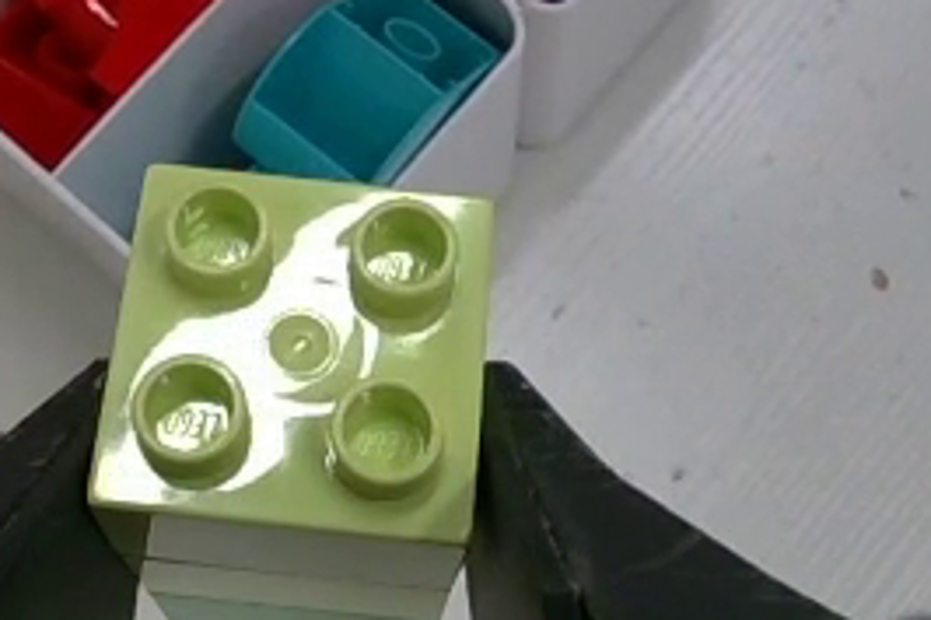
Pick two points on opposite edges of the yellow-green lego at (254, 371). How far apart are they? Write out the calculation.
True span: about 3.1 cm
Edges: (113, 358), (479, 393)
Span in pixels = sqrt((479 - 113)^2 + (393 - 358)^2) = 368 px
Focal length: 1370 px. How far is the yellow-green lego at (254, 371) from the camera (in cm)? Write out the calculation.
Distance from the camera = focal length * true span / span in pixels = 1370 * 3.1 / 368 = 11.5 cm
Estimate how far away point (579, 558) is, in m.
0.089
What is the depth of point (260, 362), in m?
0.114
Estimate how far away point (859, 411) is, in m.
0.323
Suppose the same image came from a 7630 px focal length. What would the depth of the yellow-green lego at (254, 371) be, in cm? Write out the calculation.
Distance from the camera = focal length * true span / span in pixels = 7630 * 3.1 / 368 = 64.3 cm
